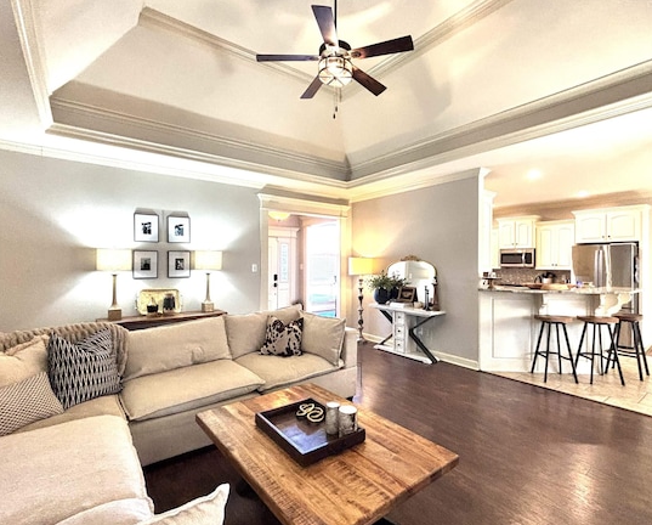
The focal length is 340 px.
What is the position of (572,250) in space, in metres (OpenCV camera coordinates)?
(4.52, -0.21, 6.00)

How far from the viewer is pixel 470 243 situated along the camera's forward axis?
438 centimetres

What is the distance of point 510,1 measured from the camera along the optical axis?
269 centimetres

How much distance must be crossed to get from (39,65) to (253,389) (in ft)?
8.73

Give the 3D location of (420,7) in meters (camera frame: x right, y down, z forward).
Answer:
(0.84, -2.23, 2.96)

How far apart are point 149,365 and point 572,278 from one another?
6.90 meters

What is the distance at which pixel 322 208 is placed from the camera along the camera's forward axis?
599 centimetres

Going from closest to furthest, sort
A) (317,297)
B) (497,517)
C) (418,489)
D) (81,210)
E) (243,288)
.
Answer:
1. (418,489)
2. (497,517)
3. (81,210)
4. (243,288)
5. (317,297)

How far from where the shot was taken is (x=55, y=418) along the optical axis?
205cm

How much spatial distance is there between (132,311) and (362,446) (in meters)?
3.81

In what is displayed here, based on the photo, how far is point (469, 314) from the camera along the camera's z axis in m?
4.42

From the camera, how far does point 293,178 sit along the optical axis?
5.03 metres

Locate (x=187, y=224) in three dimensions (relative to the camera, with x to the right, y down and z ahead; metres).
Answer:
(-1.85, -0.52, 4.76)

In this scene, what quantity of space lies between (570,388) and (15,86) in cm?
553

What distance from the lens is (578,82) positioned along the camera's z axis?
2962 millimetres

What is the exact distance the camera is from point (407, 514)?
1.84 metres

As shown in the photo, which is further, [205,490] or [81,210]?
[81,210]

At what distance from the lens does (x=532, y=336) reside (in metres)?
4.17

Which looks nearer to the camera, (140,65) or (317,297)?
(140,65)

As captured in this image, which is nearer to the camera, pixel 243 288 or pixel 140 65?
pixel 140 65

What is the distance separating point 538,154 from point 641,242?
3.16 meters

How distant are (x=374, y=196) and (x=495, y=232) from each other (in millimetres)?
3292

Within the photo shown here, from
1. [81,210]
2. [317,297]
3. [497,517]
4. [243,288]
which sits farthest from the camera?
[317,297]
